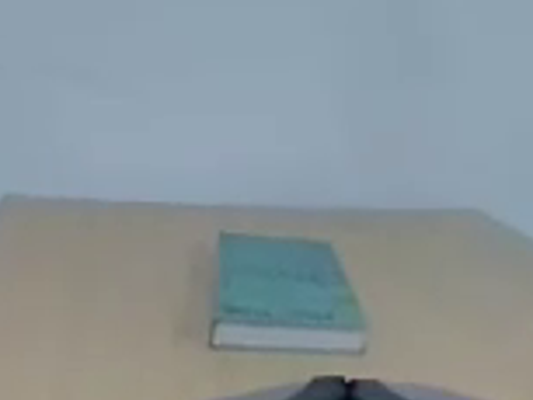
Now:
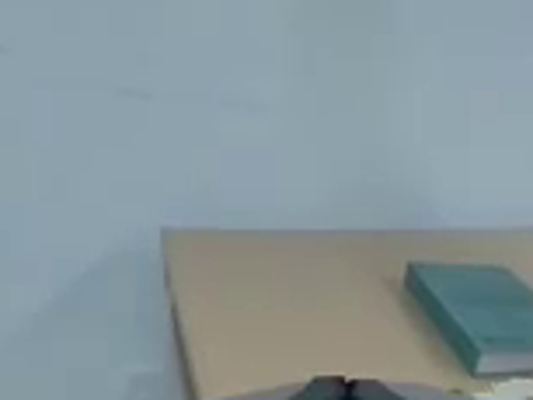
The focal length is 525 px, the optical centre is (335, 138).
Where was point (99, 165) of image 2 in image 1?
out of view
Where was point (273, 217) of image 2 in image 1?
[127, 190]
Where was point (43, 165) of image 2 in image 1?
out of view
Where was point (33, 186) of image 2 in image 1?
out of view
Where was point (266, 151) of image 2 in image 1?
[117, 123]
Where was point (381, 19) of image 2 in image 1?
out of view
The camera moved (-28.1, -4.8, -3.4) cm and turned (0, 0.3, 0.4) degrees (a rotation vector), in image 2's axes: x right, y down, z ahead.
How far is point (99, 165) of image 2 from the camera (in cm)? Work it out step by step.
Match in image 1: out of view, so can't triangulate
Estimated depth ≈ 86.1 cm
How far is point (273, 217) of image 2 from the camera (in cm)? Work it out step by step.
Match in image 1: (127, 190)
Lens distortion: too large to triangulate
Estimated depth ≈ 99.4 cm
